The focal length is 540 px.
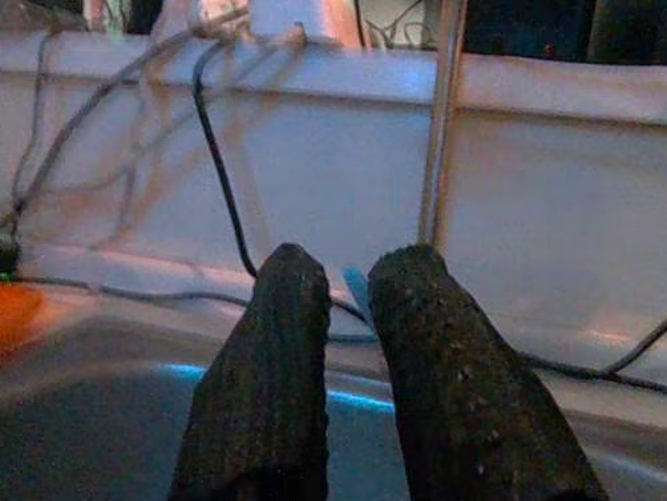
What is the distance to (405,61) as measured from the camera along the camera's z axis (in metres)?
0.39

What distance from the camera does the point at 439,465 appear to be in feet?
0.22

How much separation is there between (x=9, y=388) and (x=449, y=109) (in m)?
0.34

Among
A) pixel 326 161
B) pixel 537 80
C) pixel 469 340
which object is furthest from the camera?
pixel 326 161

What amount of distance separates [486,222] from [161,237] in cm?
28.9

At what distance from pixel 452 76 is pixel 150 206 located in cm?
28.9

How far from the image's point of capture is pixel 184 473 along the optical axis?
0.203 ft

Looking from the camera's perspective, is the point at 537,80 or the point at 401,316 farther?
the point at 537,80

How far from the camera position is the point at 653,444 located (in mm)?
340

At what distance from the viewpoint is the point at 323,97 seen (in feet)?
1.37

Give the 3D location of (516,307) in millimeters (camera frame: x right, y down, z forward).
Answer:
(145, 45, 425)

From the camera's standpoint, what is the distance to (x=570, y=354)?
414mm

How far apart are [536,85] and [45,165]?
43.0cm

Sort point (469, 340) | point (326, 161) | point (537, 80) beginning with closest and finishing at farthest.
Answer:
1. point (469, 340)
2. point (537, 80)
3. point (326, 161)

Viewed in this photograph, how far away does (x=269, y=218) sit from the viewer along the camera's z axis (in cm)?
45.0

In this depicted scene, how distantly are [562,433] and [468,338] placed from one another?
0.02m

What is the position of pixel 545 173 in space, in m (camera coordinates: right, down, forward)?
(0.158, -0.058, 0.396)

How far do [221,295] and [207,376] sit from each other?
0.41 m

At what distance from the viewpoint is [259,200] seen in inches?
17.63

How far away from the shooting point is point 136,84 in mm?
436

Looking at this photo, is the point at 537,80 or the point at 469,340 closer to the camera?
the point at 469,340

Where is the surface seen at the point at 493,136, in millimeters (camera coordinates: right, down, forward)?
(121, -87, 397)
